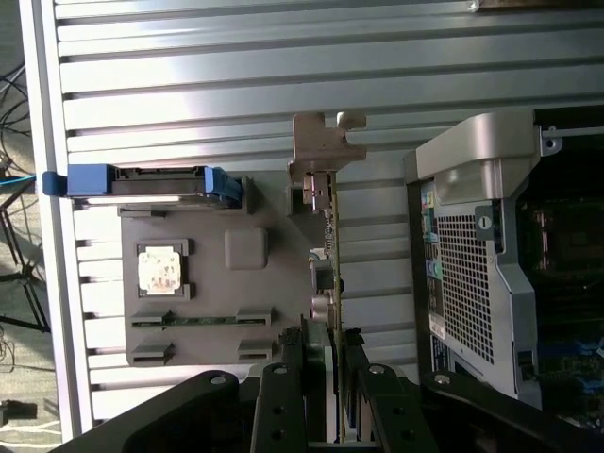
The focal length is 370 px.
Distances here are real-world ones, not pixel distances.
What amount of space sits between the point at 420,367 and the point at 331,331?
0.292 m

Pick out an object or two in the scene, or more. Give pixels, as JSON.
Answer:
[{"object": "gpu", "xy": [333, 274]}]

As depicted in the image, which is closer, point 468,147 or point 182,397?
point 182,397

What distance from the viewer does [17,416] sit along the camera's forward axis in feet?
4.240

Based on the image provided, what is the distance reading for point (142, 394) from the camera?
410 mm

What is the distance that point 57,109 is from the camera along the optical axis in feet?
1.319

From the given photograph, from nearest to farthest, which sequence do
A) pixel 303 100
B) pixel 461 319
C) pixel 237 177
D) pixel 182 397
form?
pixel 182 397 → pixel 461 319 → pixel 237 177 → pixel 303 100

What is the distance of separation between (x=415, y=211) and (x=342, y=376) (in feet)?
0.940

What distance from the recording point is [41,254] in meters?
1.265

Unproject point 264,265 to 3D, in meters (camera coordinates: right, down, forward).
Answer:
(-0.026, 0.024, 0.263)

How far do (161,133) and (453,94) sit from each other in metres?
0.322

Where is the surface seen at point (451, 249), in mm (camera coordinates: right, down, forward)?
(132, 16, 325)

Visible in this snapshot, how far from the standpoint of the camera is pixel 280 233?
15.79 inches

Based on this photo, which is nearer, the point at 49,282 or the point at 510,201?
the point at 510,201

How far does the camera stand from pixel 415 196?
388 millimetres

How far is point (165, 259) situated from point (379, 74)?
30.2cm

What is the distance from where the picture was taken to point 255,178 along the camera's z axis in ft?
1.311

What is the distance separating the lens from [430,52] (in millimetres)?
404
